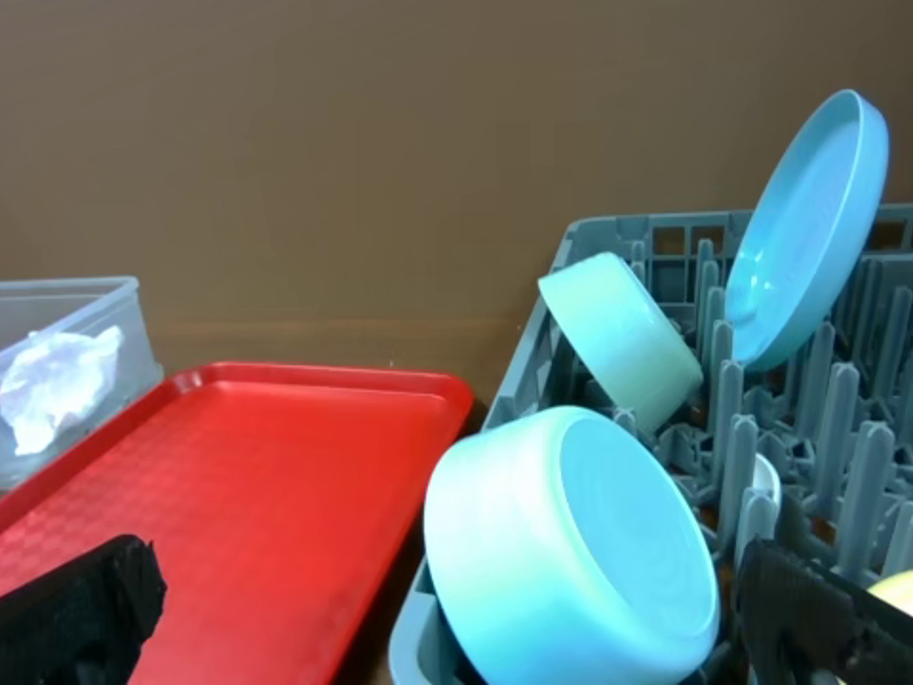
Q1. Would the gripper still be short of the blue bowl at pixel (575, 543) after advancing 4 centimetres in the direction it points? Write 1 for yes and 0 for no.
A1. 1

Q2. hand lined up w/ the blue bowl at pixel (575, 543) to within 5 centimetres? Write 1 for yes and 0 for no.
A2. 0

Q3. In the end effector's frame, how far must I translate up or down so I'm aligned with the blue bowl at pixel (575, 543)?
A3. 6.2 centimetres down

